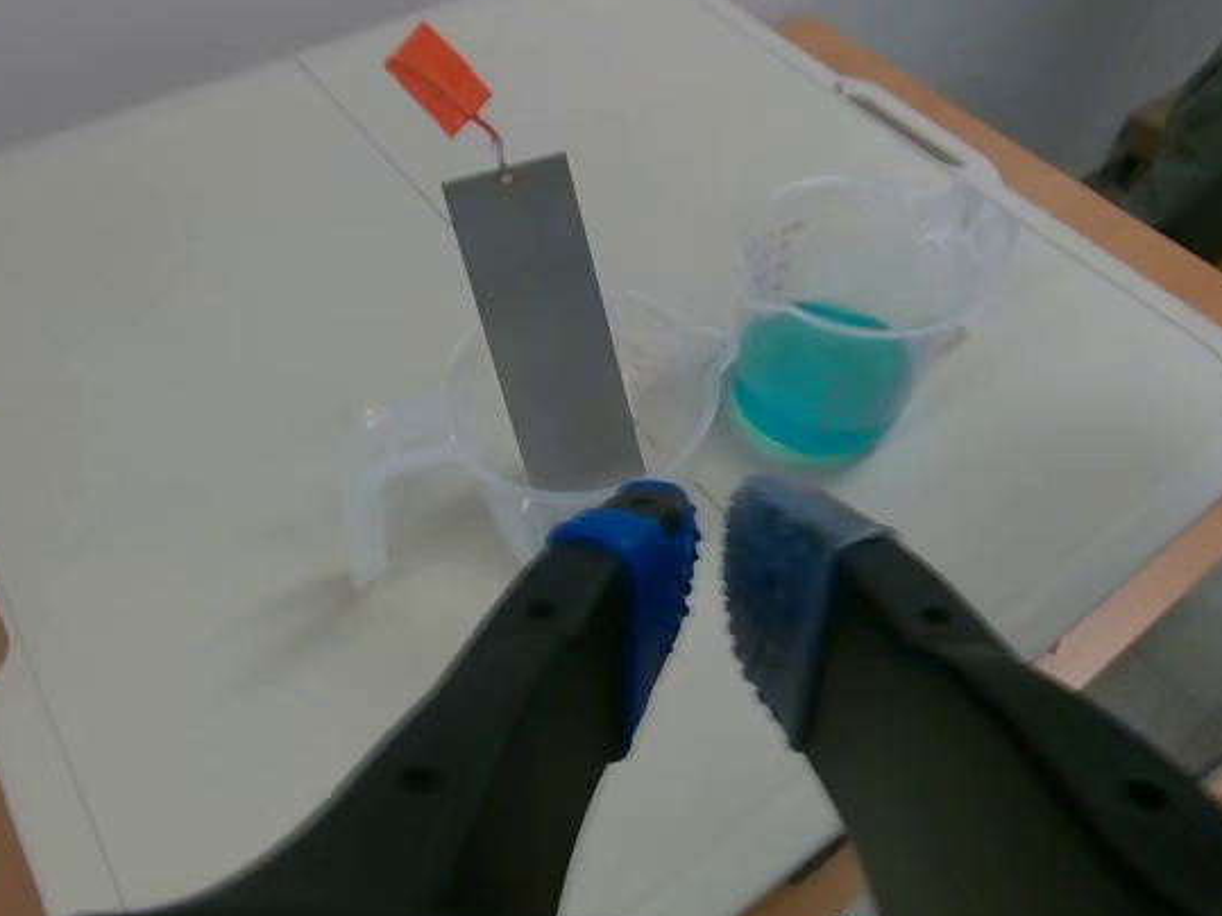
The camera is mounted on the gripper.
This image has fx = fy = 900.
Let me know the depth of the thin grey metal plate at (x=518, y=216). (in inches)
About 12.1 in.
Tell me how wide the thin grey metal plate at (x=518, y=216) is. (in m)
I'd put it at 0.044 m.
